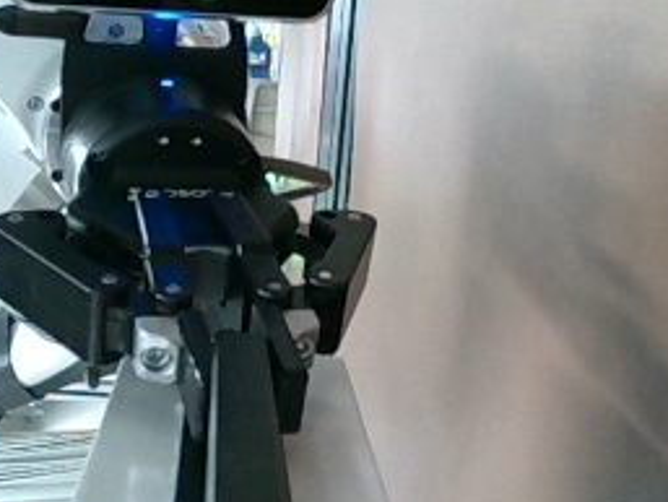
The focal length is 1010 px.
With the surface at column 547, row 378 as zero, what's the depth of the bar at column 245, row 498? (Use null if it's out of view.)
-0.326 m, approximately.
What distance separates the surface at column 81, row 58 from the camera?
Its depth is about 0.316 m.
